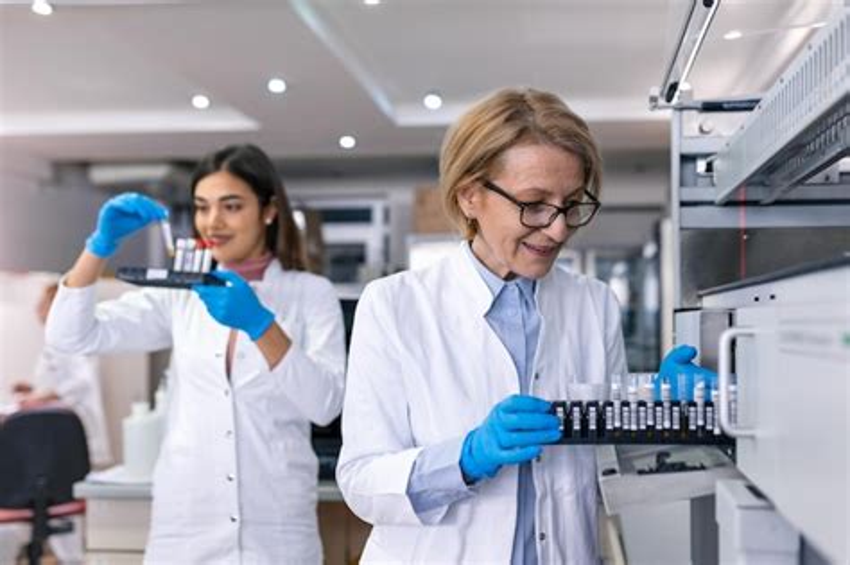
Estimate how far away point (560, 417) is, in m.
0.968
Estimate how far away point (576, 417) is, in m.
0.954
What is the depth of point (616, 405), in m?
0.943
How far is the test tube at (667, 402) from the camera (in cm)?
93.1
